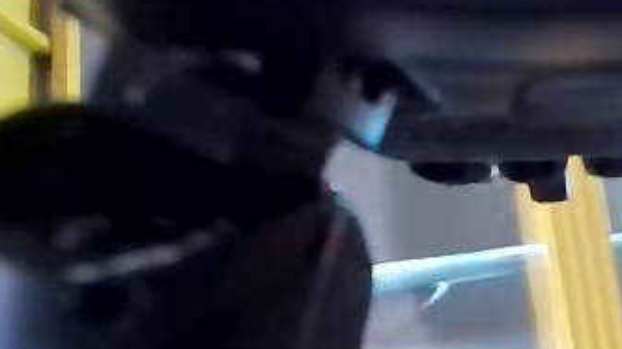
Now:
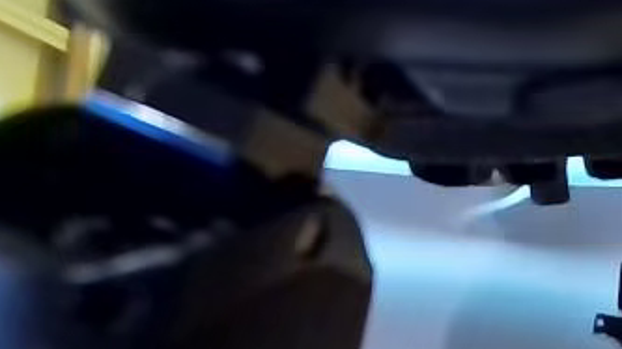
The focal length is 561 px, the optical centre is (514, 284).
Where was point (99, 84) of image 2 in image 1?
on the gripper
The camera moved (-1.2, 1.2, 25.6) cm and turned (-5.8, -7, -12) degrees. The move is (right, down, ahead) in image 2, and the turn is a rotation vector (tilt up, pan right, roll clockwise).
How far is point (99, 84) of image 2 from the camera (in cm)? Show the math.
Same point in image 1: it moves with the camera, so can't triangulate
Estimated depth ≈ 5.4 cm
